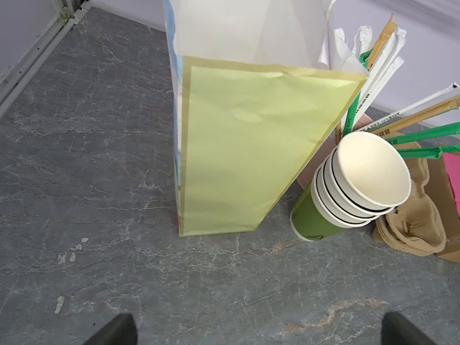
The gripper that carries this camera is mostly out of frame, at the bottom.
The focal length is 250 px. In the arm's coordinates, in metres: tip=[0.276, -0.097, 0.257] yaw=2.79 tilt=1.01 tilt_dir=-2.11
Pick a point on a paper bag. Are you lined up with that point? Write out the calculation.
Paper bag: pixel (251, 150)
Spot straight below the gripper: (190, 338)
Error right in the picture ~ 0.015 m
Error up in the picture ~ 0.115 m
Picture right, in the arm's axes = (cos(yaw), sin(yaw)) = (cos(2.79), sin(2.79)) = (-0.939, 0.344)
Picture up, in the arm's axes = (-sin(yaw), cos(yaw)) = (-0.344, -0.939)
Move = error right * picture right + error up * picture up = 0.015 * (-0.939, 0.344) + 0.115 * (-0.344, -0.939) = (-0.054, -0.103) m
New position = tip + move = (0.276, -0.097) + (-0.054, -0.103) = (0.222, -0.200) m
Length of the move = sqrt((-0.054)**2 + (-0.103)**2) = 0.116 m
Lined up (within 0.02 m)? 0.116 >= 0.02, so no
